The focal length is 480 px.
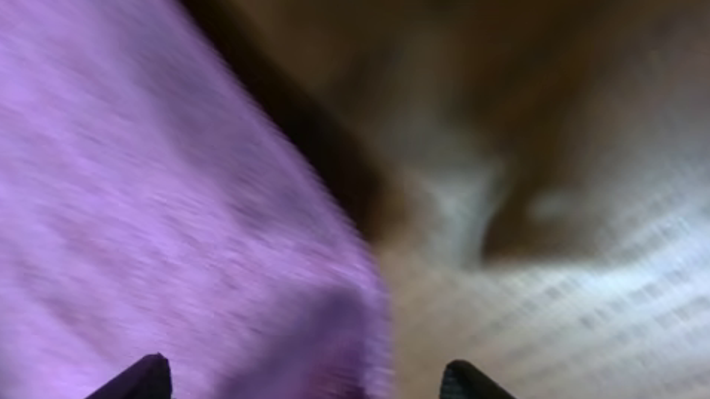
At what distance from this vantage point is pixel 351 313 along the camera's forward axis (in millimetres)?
115

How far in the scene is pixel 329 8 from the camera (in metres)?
0.093

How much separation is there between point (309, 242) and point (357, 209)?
0.014m

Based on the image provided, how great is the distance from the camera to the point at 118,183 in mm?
130

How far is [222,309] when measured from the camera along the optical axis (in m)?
0.139

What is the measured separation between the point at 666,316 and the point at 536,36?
6.1 centimetres

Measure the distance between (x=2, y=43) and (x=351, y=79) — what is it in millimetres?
99

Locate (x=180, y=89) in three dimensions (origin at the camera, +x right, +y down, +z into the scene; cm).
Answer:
(-4.1, -2.6, 11.0)

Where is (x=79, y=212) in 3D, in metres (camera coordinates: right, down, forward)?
(-0.086, 0.004, 0.142)

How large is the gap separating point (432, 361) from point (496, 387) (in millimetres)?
46

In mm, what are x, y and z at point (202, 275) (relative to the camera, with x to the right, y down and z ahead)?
(-44, 22, 135)

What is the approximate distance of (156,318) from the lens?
15.2 cm

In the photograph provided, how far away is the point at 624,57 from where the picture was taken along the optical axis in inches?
3.24

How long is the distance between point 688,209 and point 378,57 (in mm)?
61

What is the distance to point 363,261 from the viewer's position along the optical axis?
0.108 metres

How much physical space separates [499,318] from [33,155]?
5.46 inches

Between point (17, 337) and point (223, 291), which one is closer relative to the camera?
point (223, 291)

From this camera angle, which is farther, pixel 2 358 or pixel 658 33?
pixel 2 358

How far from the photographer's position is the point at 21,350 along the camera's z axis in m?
0.202

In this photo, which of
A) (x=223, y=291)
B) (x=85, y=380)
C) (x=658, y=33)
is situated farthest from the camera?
(x=85, y=380)

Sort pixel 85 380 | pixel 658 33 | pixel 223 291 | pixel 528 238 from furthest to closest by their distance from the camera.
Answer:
pixel 85 380, pixel 223 291, pixel 528 238, pixel 658 33

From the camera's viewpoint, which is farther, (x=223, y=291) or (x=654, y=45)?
(x=223, y=291)

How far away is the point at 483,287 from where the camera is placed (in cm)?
11.0
